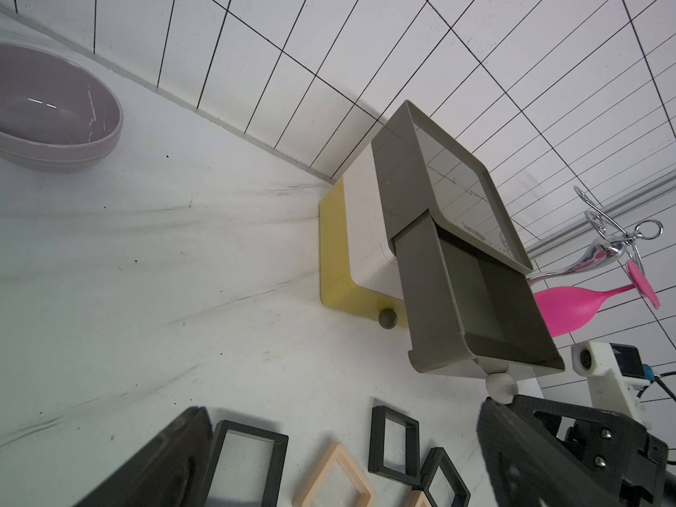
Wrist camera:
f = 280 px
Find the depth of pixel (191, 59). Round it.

about 16 inches

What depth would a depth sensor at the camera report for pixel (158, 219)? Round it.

about 13 inches

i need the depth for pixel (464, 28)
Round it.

about 16 inches

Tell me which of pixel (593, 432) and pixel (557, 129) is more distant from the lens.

pixel (557, 129)

